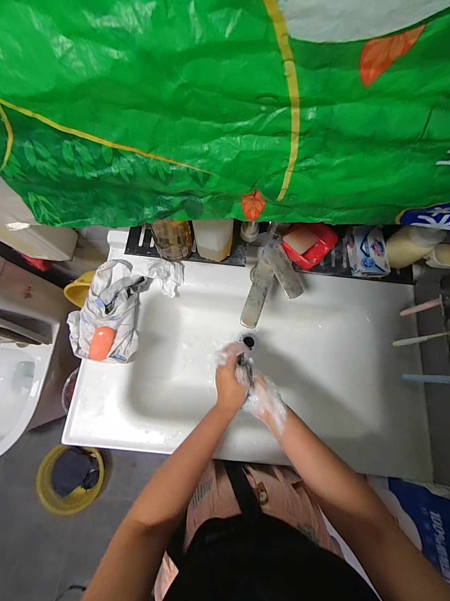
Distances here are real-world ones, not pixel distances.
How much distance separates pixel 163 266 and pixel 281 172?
43.9 cm

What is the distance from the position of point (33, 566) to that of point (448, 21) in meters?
1.85

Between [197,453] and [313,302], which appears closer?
[197,453]

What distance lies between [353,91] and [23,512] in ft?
5.71

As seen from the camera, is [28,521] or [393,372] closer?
[393,372]

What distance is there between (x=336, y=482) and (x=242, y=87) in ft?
1.61

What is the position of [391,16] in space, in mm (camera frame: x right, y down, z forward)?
(77, -131, 113)

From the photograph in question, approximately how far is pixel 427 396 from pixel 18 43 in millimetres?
815

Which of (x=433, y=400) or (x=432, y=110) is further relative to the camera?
(x=433, y=400)

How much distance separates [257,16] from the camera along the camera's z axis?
121 millimetres

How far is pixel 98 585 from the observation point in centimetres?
26.7

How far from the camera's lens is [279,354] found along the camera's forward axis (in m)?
0.74

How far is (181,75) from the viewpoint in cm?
14.2

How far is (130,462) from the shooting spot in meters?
1.17

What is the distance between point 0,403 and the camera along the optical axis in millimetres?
1028

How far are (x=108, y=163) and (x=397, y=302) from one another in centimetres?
68.9

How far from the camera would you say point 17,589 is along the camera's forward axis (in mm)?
1031

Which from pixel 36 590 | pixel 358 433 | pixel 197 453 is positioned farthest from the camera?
pixel 36 590

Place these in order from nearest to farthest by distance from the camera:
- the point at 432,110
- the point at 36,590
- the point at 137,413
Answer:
the point at 432,110 < the point at 137,413 < the point at 36,590

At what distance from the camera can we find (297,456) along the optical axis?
41.2 centimetres

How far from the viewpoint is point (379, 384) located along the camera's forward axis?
61.0 cm

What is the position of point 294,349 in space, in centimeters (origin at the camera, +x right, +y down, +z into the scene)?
(20.9, 14.8, 72.8)

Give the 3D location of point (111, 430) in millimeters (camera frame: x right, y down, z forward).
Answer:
(-248, 284, 534)
